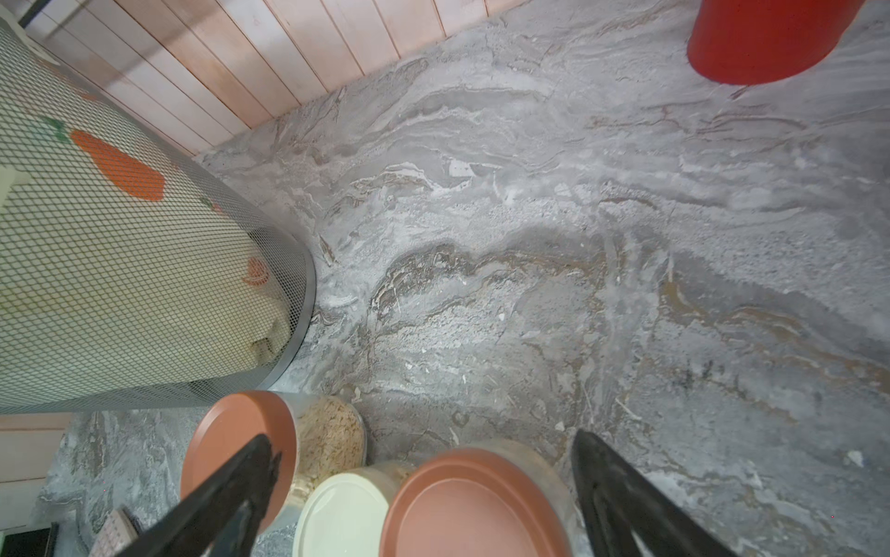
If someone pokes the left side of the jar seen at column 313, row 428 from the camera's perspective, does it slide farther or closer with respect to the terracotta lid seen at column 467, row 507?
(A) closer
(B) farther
A
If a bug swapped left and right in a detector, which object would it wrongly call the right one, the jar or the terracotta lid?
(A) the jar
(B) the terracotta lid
A
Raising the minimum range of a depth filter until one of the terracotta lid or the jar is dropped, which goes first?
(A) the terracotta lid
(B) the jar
A
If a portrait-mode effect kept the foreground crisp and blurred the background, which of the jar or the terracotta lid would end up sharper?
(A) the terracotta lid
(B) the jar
A
